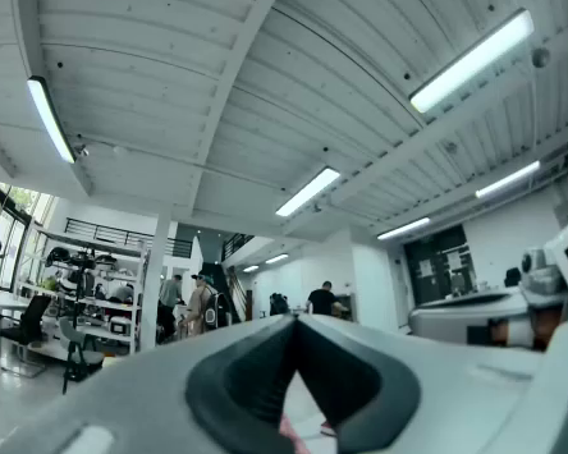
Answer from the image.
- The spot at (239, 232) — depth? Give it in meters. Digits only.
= 3.90
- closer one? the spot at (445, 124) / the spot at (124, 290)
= spot at (445, 124)
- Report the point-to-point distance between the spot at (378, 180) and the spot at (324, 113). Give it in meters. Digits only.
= 1.63
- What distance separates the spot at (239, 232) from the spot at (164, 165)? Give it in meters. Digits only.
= 1.95
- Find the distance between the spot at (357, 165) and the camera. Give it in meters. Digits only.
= 2.53
